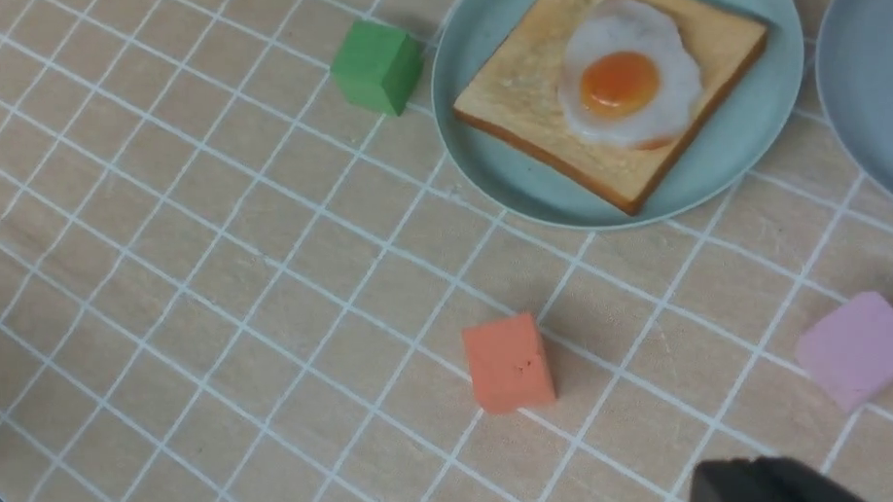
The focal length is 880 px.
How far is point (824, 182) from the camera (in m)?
0.425
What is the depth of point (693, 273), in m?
0.429
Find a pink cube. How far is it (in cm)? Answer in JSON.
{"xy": [862, 348], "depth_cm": 36.6}
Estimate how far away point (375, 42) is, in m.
0.487
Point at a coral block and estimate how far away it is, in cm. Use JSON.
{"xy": [508, 365], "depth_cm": 40.7}
